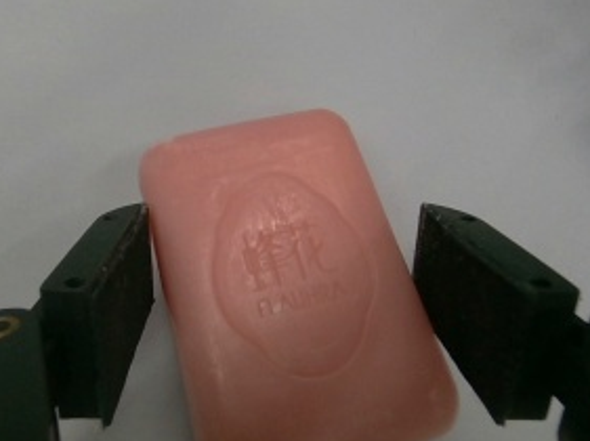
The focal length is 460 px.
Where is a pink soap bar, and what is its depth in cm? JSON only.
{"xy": [318, 376], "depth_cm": 7.7}
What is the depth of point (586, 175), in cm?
13.9
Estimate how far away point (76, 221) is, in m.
0.126
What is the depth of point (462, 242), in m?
0.079
